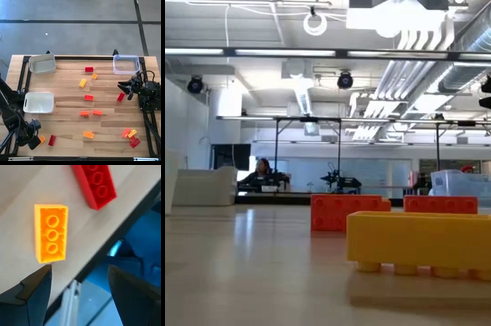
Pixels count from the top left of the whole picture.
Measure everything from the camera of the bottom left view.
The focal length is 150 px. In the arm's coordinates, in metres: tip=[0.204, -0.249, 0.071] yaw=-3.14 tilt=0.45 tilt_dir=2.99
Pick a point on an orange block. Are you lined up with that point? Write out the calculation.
Orange block: pixel (51, 239)
Where the gripper would land: (51, 241)
Error right in the picture: about 0.000 m
Error up in the picture: about 0.003 m
Picture right, in the arm's axes = (cos(yaw), sin(yaw)) = (cos(-3.14), sin(-3.14)) = (-1.000, -0.002)
Picture up, in the arm's axes = (-sin(yaw), cos(yaw)) = (0.002, -1.000)
Move = error right * picture right + error up * picture up = 0.000 * (-1.000, -0.002) + 0.003 * (0.002, -1.000) = (0.000, -0.003) m
New position = tip + move = (0.204, -0.249) + (0.000, -0.003) = (0.204, -0.252) m
Distance to move = sqrt(0.000^2 + (-0.003)^2) = 0.003 m
Lined up (within 0.02 m)? 0.003 < 0.02, so yes
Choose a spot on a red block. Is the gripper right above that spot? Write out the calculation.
Red block: pixel (95, 185)
Where the gripper would land: (51, 241)
Error right in the picture: about 0.057 m
Error up in the picture: about 0.060 m
Picture right, in the arm's axes = (cos(yaw), sin(yaw)) = (cos(-3.14), sin(-3.14)) = (-1.000, -0.002)
Picture up, in the arm's axes = (-sin(yaw), cos(yaw)) = (0.002, -1.000)
Move = error right * picture right + error up * picture up = 0.057 * (-1.000, -0.002) + 0.060 * (0.002, -1.000) = (-0.057, -0.060) m
New position = tip + move = (0.204, -0.249) + (-0.057, -0.060) = (0.147, -0.309) m
Distance to move = sqrt((-0.057)^2 + (-0.060)^2) = 0.083 m
Lined up (within 0.02 m)? 0.083 >= 0.02, so no
